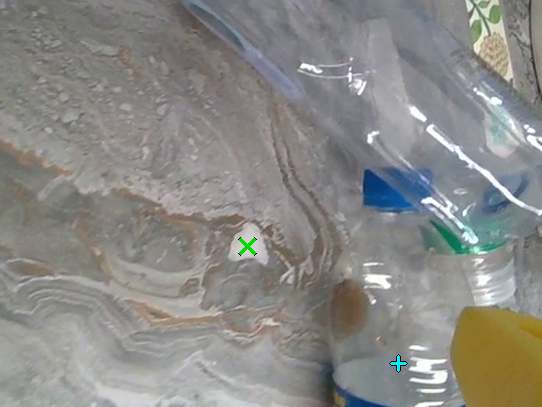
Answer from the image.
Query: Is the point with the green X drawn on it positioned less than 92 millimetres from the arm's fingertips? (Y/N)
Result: N
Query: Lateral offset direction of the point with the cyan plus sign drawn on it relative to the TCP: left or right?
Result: right
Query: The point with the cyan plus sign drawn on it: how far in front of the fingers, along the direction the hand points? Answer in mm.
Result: approximately 81 millimetres
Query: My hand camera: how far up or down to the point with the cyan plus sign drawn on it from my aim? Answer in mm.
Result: down 100 millimetres
